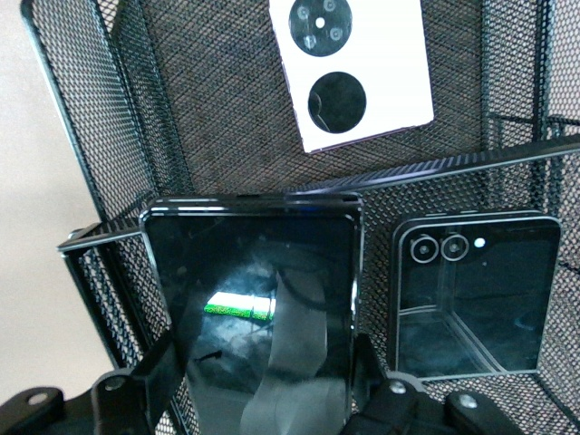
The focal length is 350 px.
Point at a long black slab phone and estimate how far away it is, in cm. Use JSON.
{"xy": [254, 290], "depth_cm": 11.1}
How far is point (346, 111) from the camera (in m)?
0.19
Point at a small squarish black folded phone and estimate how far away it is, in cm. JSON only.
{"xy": [471, 294], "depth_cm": 16.2}
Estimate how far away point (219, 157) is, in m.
0.28
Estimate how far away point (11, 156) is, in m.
0.27
